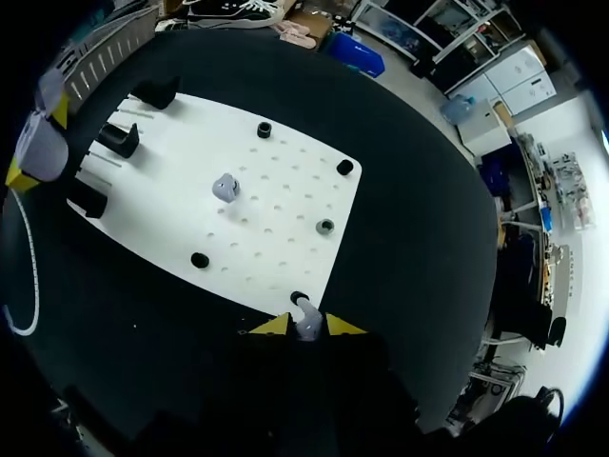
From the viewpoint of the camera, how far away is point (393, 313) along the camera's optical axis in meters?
0.187

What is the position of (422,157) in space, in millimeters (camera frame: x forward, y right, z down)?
(233, 159, -115)

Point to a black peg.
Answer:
(300,298)

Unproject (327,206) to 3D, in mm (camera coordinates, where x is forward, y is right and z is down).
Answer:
(171, 17, -28)

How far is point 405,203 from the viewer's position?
0.685 ft

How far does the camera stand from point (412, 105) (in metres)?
1.447

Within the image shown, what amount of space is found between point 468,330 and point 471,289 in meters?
0.074

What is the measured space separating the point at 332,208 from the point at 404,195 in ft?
0.331

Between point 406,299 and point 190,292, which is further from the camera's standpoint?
point 406,299

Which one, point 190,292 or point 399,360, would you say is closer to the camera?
point 190,292

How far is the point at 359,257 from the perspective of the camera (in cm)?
18.1

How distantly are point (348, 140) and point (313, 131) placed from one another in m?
0.040

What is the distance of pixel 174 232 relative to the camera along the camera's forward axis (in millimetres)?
131

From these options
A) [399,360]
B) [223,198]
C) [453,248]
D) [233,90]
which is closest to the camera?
[223,198]

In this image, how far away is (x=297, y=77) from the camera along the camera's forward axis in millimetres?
190

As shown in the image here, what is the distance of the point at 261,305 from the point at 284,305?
1.8cm

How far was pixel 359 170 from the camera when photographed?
18.6 centimetres

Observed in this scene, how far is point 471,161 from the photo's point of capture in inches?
65.84
